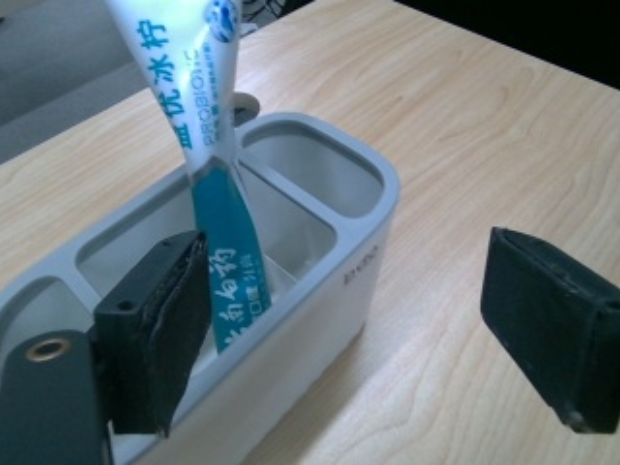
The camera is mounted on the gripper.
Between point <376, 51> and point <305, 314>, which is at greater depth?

point <376, 51>

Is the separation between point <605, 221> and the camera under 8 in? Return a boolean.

false

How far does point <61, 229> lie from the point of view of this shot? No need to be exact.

12 in

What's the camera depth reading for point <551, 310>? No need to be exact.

3 in

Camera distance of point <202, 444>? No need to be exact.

6 in

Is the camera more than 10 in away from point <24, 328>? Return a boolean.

false

